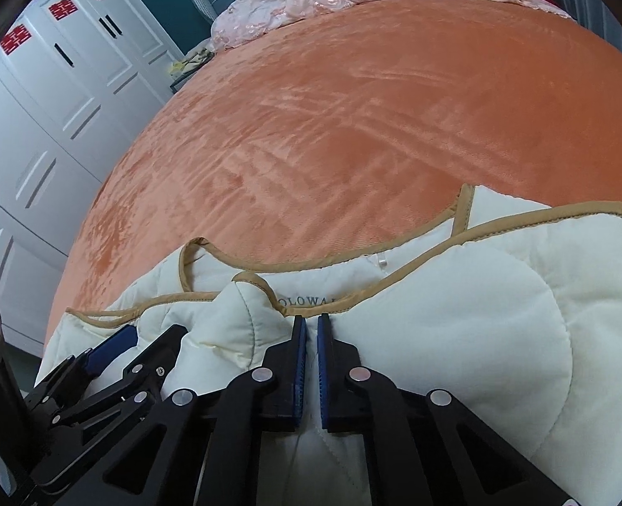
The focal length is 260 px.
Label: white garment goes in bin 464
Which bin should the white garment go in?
Bin 464
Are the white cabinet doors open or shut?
Shut
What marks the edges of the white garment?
Tan or brown trim
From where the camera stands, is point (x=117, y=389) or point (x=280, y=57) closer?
point (x=117, y=389)
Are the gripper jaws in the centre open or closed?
They are nearly closed, with a narrow gap between them.
